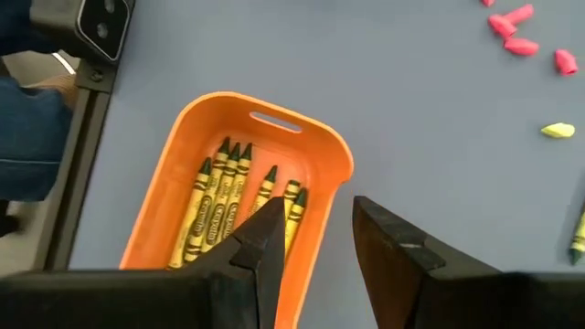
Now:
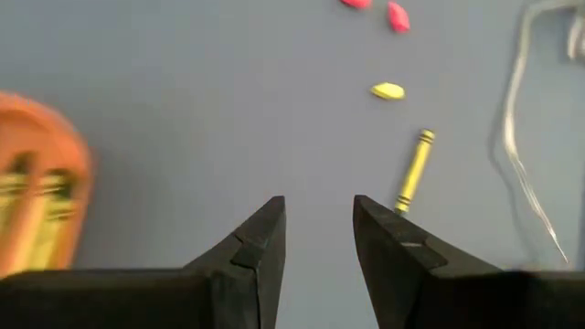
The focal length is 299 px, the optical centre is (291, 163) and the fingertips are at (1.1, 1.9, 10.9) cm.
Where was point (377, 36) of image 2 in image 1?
[543, 80]
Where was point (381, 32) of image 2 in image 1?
[547, 76]
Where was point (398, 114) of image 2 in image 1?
[570, 153]
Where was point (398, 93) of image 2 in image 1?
[569, 132]
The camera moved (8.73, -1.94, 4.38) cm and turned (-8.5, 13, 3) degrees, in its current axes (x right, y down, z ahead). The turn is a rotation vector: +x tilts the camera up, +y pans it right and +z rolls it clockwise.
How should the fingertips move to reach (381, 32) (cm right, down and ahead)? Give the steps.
In image 1: (547, 76)
Lens distortion: small
Without the rotation = (547, 76) rotated by (8.5, -13, -3) degrees = (452, 32)
Disparity in x = 452 - 381 = 71 px
Pixels from centre = 452 - 291 = 161 px
Depth = (focal length * move right - pixels from centre * move ahead) / disparity = (299 * 8.73 - 161 * 4.38) / 71 = (2610.27 - 705.18) / 71 = 1905.09 / 71 = 26.8 cm
Right of the camera = (x - centre x) * depth / focal length = (381 - 291) * 26.8 / 299 = 8.1 cm
Down from the camera = (y - centre y) * depth / focal length = (32 - 163) * 26.8 / 299 = -11.7 cm
From the fingertips = (right, down, depth) - fingertips = (8.1, -11.7, 26.8) - (1.1, 1.9, 10.9) = (7.0, -13.6, 15.9) cm
Between the fingers? no
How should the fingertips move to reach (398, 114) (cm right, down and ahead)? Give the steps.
In image 1: (570, 153)
Lens distortion: small
Without the rotation = (570, 153) rotated by (8.5, -13, -3) degrees = (465, 102)
Disparity in x = 465 - 398 = 67 px
Pixels from centre = 465 - 291 = 174 px
Depth = (focal length * move right - pixels from centre * move ahead) / disparity = (299 * 8.73 - 174 * 4.38) / 67 = (2610.27 - 762.12) / 67 = 1848.15 / 67 = 27.6 cm
Right of the camera = (x - centre x) * depth / focal length = (398 - 291) * 27.6 / 299 = 9.9 cm
Down from the camera = (y - centre y) * depth / focal length = (114 - 163) * 27.6 / 299 = -4.5 cm
From the fingertips = (right, down, depth) - fingertips = (9.9, -4.5, 27.6) - (1.1, 1.9, 10.9) = (8.8, -6.4, 16.7) cm
Between the fingers? no
